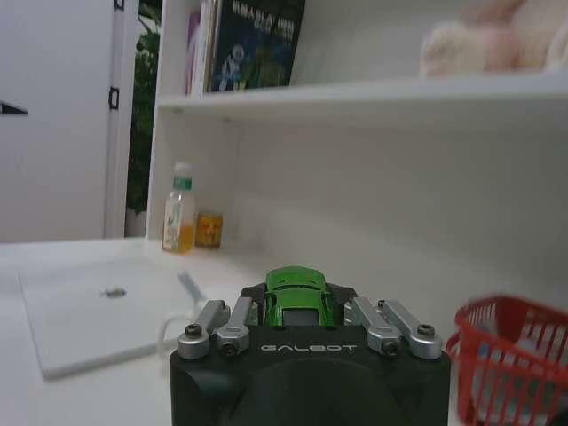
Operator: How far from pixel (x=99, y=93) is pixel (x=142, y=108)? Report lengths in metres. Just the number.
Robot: 0.53
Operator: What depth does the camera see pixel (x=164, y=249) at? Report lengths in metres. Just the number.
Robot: 0.80
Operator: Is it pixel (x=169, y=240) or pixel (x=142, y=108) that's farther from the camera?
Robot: pixel (x=142, y=108)
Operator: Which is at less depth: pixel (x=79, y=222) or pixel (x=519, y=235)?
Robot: pixel (x=519, y=235)
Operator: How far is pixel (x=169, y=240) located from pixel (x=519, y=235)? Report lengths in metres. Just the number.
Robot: 0.66
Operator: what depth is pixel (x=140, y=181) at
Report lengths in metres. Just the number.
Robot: 2.56
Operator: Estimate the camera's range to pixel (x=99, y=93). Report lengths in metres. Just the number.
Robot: 1.94
